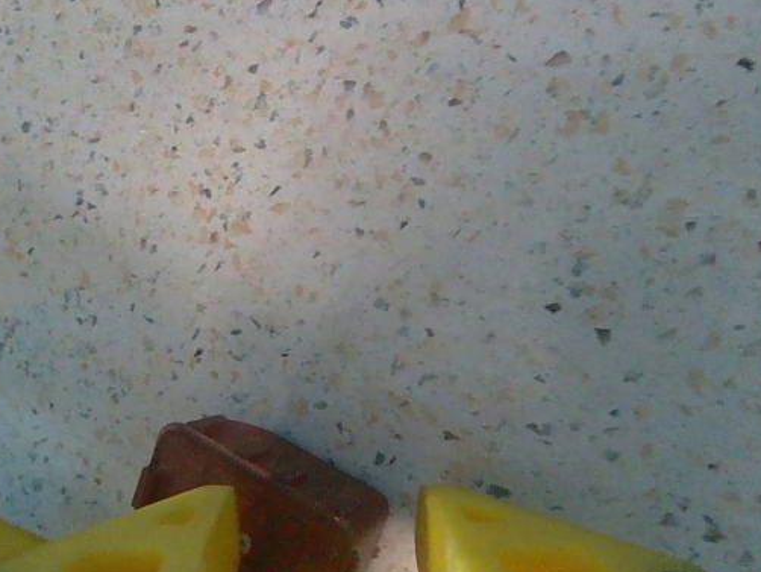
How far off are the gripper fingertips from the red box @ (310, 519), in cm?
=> The fingertips are 0.3 cm from the red box.
